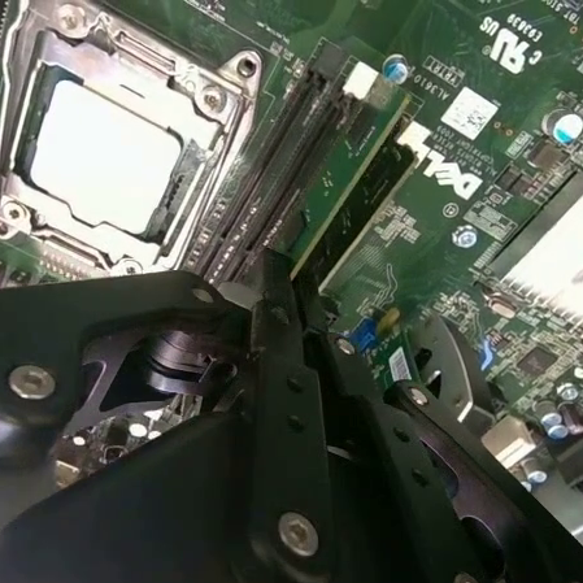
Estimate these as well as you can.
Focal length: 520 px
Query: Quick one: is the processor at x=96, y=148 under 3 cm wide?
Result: no
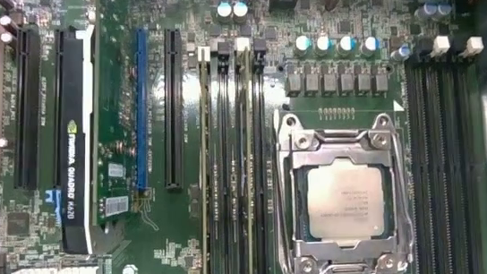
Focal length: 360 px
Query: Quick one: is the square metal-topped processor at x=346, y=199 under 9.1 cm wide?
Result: yes
